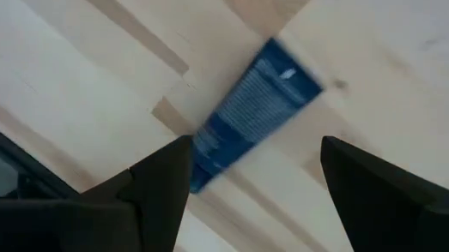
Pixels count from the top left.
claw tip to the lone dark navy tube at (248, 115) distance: 5.5 centimeters
